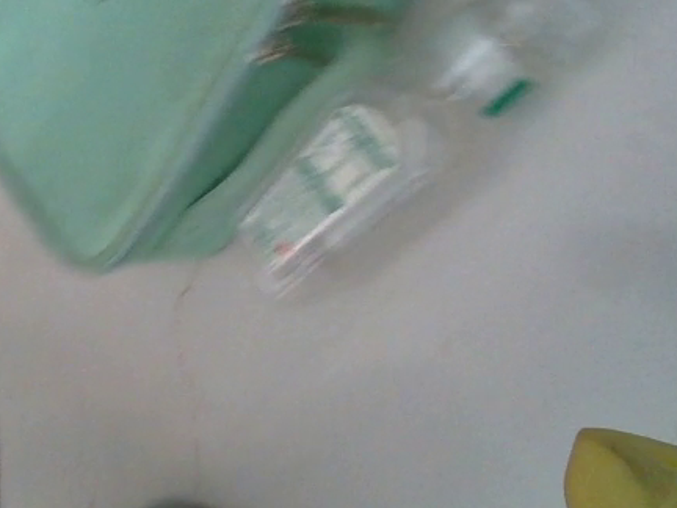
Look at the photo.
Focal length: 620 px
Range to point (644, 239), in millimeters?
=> Roughly 243 millimeters.
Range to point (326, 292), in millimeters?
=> Roughly 317 millimeters.
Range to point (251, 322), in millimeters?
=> Roughly 343 millimeters.
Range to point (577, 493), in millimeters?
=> Roughly 98 millimeters.
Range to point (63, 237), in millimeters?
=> Roughly 283 millimeters.
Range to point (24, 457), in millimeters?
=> Roughly 477 millimeters.
